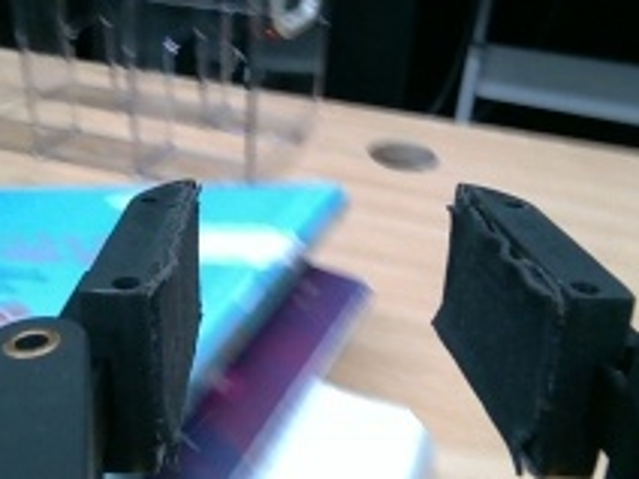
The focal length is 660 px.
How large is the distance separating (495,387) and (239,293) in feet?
0.385

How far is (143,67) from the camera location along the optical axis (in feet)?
1.308

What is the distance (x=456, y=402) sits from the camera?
0.890 ft

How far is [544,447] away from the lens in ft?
0.262

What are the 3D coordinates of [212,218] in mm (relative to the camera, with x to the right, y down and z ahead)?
(-41, -8, 250)

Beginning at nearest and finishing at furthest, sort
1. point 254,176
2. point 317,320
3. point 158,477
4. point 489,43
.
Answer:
point 158,477 → point 317,320 → point 254,176 → point 489,43

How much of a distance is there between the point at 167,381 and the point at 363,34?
186.7 cm

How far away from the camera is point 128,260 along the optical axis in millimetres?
79

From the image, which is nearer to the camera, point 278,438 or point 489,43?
point 278,438

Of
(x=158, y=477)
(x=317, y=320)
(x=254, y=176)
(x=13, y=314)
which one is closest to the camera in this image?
(x=158, y=477)

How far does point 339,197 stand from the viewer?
25.7 cm

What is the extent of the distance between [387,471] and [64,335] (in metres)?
0.142

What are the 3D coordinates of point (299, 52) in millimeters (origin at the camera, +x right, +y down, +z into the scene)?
(-14, -124, 430)

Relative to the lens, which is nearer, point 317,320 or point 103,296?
point 103,296

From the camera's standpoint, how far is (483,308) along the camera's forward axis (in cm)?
9.2

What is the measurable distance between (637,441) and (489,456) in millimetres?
189

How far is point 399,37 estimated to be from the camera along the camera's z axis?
170.5 centimetres

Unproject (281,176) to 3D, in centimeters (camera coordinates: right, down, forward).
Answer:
(-2.6, -4.3, 43.9)

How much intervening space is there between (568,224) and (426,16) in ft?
4.625

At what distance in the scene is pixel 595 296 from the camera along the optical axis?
0.240ft

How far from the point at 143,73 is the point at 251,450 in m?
0.286

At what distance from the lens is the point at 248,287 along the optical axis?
200 millimetres

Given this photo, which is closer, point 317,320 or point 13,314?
point 13,314
